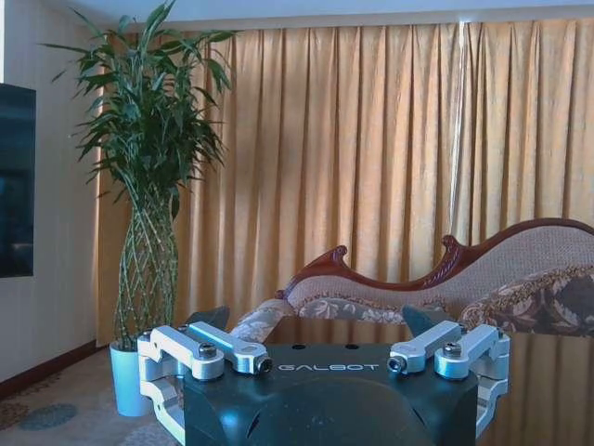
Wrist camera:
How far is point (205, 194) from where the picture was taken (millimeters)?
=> Its depth is about 2598 millimeters.
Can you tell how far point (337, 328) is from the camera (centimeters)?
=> The camera is 73.7 centimeters from point (337, 328).
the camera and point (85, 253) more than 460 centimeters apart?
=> No.
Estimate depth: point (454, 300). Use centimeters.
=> It's 177.0 centimeters away.
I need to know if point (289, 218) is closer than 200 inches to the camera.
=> Yes.
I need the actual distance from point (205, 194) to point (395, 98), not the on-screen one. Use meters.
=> 1.459 meters or so.
